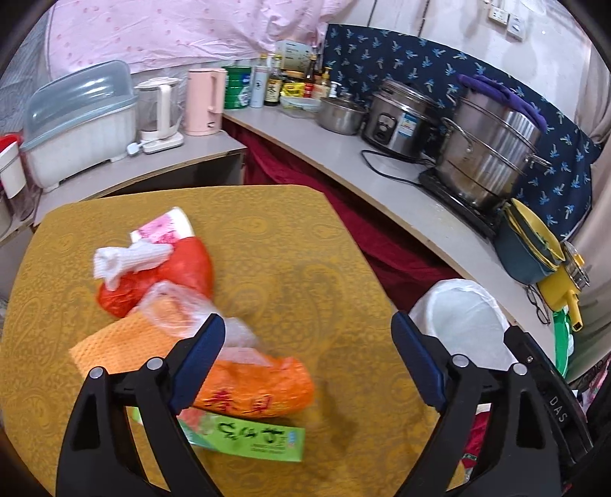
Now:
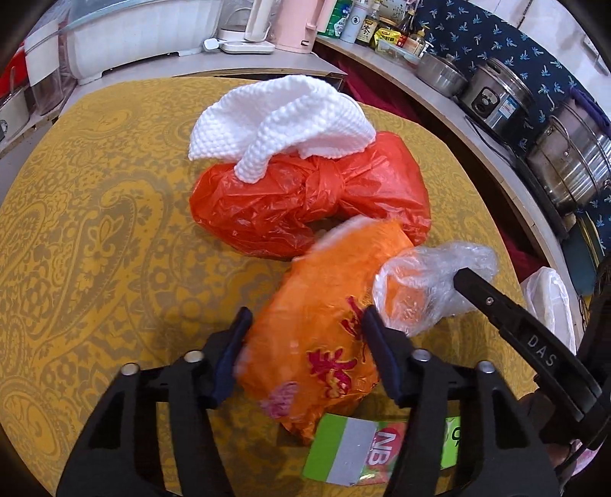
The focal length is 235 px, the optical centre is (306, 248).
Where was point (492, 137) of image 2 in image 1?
[401, 159]
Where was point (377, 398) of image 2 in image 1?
hidden
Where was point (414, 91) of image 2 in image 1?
[297, 149]
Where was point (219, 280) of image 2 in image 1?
hidden
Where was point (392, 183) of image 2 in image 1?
[177, 277]
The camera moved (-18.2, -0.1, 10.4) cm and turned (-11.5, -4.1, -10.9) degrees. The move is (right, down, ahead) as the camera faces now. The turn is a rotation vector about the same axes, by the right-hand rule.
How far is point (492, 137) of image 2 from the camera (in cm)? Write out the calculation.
In image 1: (401, 159)
Lens distortion: too large to triangulate
Depth ≈ 54.5 cm
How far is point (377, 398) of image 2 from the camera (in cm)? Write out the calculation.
In image 1: hidden, so can't triangulate
Depth ≈ 12.0 cm
